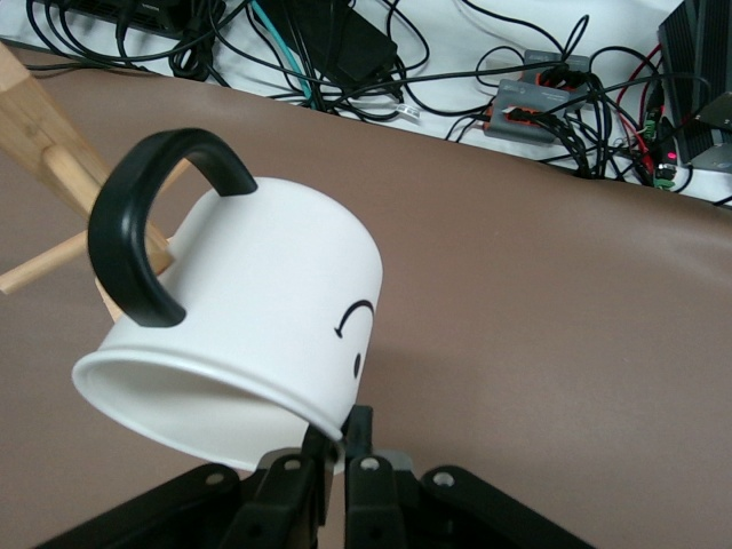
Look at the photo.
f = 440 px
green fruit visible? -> no
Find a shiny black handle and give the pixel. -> (142, 236)
